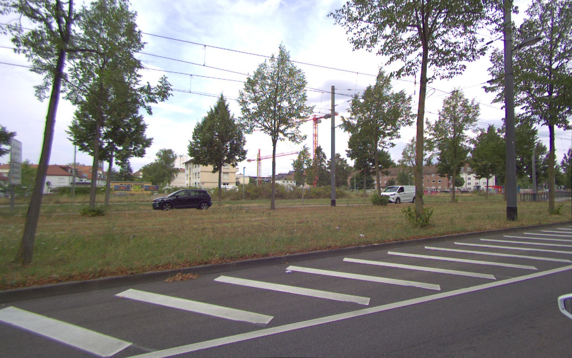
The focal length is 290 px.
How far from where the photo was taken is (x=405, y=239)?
736 centimetres

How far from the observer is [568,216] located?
1267 centimetres

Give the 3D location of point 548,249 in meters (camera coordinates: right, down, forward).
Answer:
(6.09, 1.52, 6.86)

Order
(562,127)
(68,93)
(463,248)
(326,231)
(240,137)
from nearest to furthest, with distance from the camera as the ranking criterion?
1. (463,248)
2. (326,231)
3. (562,127)
4. (68,93)
5. (240,137)

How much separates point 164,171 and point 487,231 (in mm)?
73142

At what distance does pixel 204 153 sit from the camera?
28.8 meters

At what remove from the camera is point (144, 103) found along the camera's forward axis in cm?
1607

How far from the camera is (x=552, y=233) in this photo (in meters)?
9.10

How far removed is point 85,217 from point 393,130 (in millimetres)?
22966

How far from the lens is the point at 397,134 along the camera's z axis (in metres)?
25.1

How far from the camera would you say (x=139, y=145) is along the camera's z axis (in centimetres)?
2684

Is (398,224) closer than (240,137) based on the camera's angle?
Yes

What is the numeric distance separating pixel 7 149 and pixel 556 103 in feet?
114

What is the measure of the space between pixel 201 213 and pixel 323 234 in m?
9.15

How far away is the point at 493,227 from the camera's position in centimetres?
941

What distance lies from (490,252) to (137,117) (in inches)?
1061

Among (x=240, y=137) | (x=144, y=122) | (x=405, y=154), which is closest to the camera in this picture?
(x=144, y=122)

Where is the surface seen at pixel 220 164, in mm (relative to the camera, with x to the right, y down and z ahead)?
(-6978, -1636, 29965)

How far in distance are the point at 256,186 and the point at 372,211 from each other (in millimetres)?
29397

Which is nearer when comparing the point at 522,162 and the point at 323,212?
the point at 323,212

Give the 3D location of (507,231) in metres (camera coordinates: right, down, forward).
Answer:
(7.05, 1.53, 9.43)

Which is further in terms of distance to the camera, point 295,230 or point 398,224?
point 398,224

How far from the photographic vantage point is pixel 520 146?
32643 millimetres
